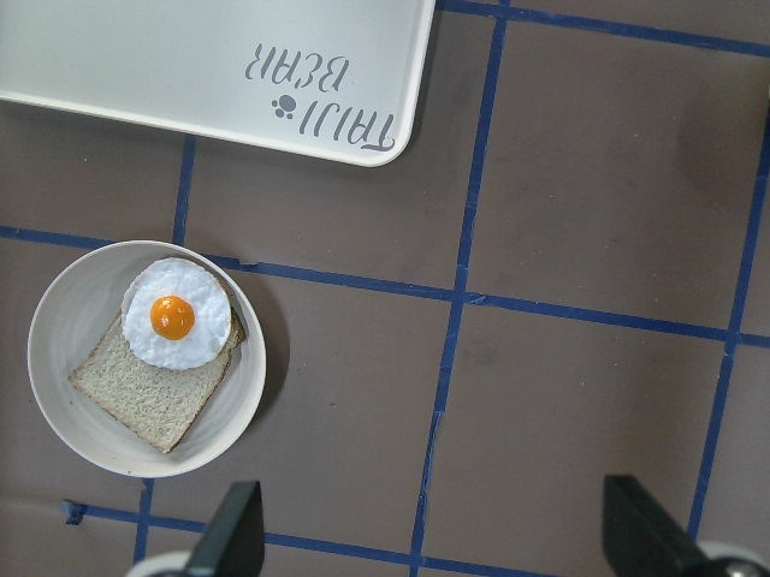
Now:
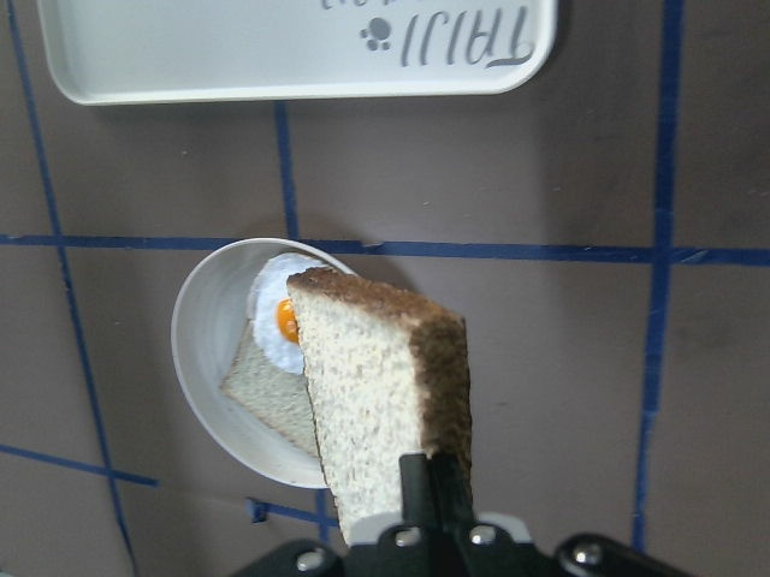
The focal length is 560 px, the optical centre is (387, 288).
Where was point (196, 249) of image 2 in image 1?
[74, 246]
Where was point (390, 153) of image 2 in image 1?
[277, 194]
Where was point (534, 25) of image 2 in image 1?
[396, 128]
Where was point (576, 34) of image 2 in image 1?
[420, 142]
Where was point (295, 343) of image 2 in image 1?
[164, 336]
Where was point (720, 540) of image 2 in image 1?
[480, 514]
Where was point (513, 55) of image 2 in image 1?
[380, 144]
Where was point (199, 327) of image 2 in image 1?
[61, 316]
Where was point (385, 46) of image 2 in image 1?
[289, 116]
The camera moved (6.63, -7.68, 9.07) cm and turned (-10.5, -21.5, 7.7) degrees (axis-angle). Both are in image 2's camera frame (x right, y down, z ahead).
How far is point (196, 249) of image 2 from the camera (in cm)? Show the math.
Same point in image 1: (74, 246)
Lens distortion: small
With the camera's turn undone = (74, 246) rotated by (10.5, 21.5, -7.7) degrees = (298, 176)
Shift in x = 298 - 196 = 102 px
Pixels from centre = 298 - 387 = -89 px
Depth = (focal length * move right - pixels from centre * move ahead) / shift = (560 * 6.63 - (-89) * 9.07) / 102 = (3712.8 - (-807.23)) / 102 = 4520.03 / 102 = 44.3 cm
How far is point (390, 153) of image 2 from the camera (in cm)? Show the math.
Same point in image 1: (277, 194)
Lens distortion: small
With the camera's turn undone = (277, 194) rotated by (10.5, 21.5, -7.7) degrees = (470, 86)
Shift in x = 470 - 390 = 80 px
Pixels from centre = 470 - 387 = 83 px
Depth = (focal length * move right - pixels from centre * move ahead) / shift = (560 * 6.63 - 83 * 9.07) / 80 = (3712.8 - 752.81) / 80 = 2959.99 / 80 = 37.0 cm
